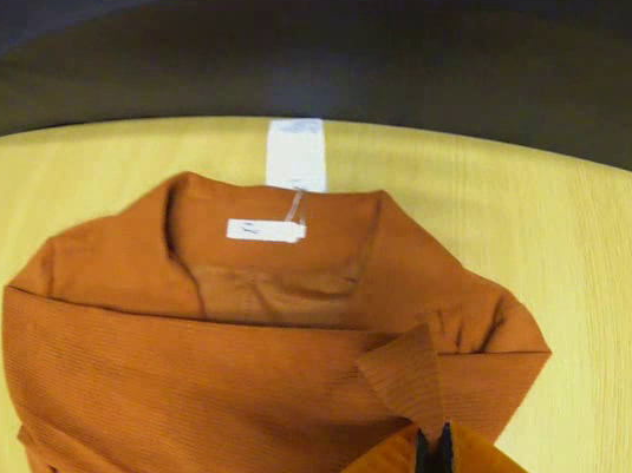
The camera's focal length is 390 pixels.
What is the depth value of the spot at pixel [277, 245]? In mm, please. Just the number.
227
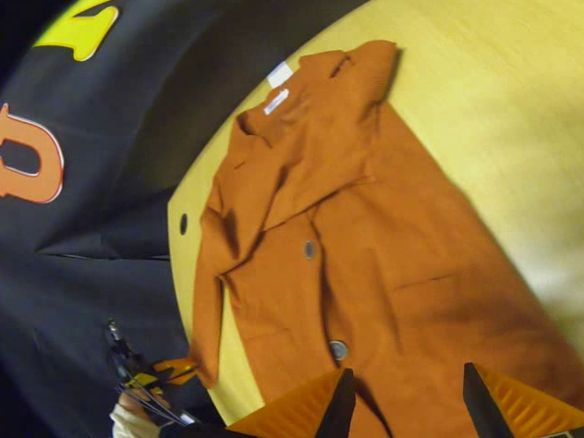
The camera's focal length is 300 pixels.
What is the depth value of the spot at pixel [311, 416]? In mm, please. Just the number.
92
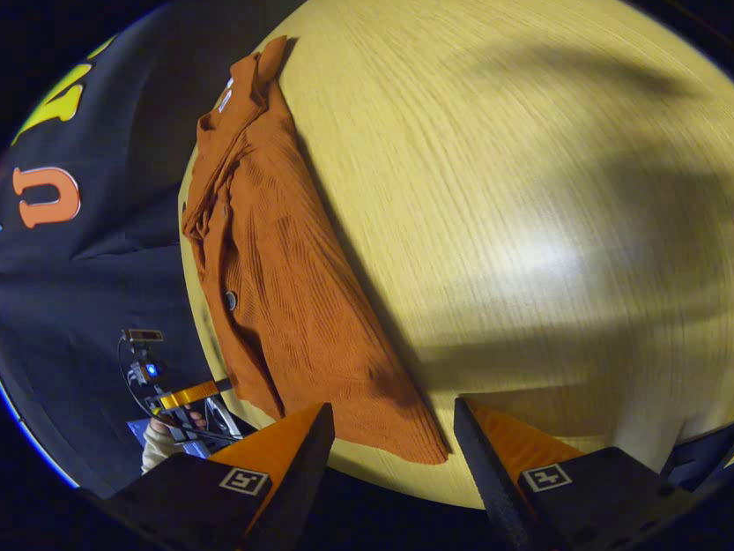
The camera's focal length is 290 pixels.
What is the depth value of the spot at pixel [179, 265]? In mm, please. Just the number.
923
